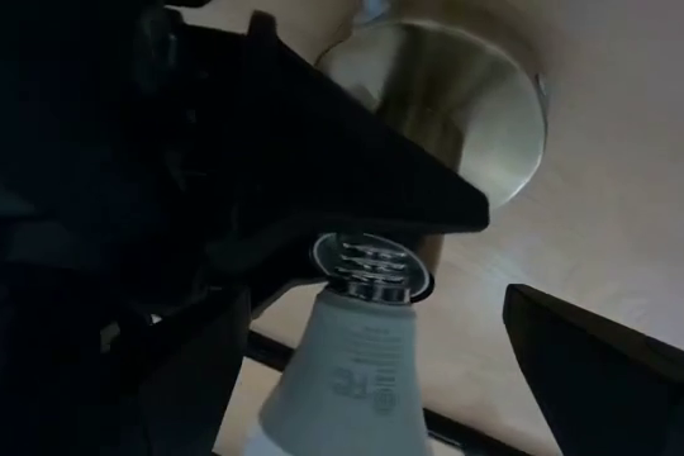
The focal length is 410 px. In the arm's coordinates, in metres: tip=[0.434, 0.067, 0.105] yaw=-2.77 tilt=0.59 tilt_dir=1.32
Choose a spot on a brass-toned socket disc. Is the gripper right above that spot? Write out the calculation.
Brass-toned socket disc: pixel (471, 88)
Going straight down, the gripper lands at: (401, 258)
Offset right in the picture ≈ 0.005 m
Offset up in the picture ≈ 0.017 m
Picture right, in the arm's axes = (cos(yaw), sin(yaw)) = (cos(-2.77), sin(-2.77)) = (-0.932, -0.363)
Picture up, in the arm's axes = (-sin(yaw), cos(yaw)) = (0.363, -0.932)
Move = offset right * picture right + offset up * picture up = 0.005 * (-0.932, -0.363) + 0.017 * (0.363, -0.932) = (0.002, -0.018) m
Goal = tip + move = (0.434, 0.067) + (0.002, -0.018) = (0.436, 0.049) m
Length of the move = sqrt(0.002^2 + (-0.018)^2) = 0.018 m
Lined up (within 0.02 m)? 0.018 < 0.02, so yes
